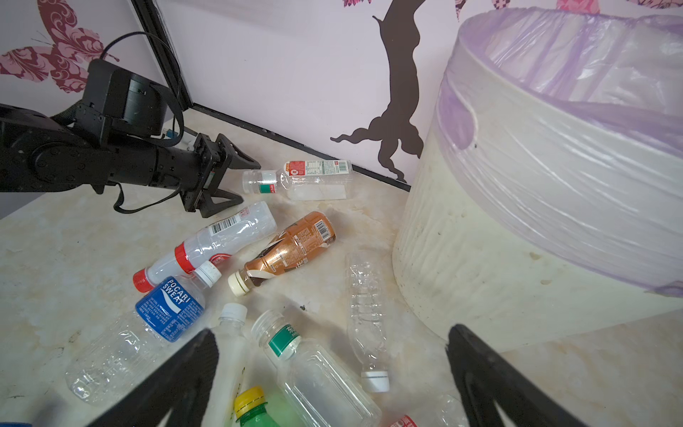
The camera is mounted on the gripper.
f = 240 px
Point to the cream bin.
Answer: (518, 240)
